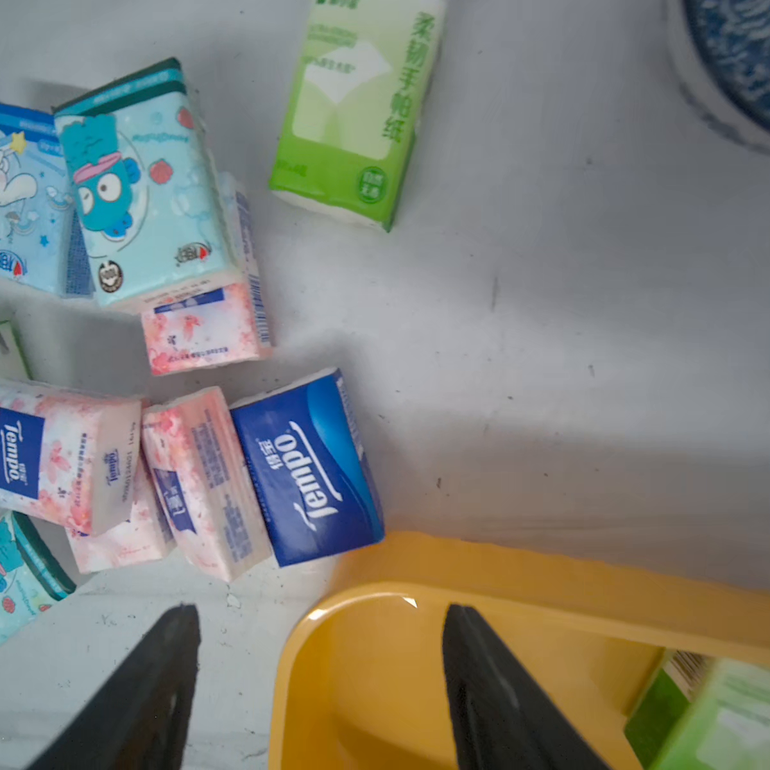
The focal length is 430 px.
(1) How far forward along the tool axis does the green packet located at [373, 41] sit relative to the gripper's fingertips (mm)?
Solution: Roughly 132 mm ahead of the tips.
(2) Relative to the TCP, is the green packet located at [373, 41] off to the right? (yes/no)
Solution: yes
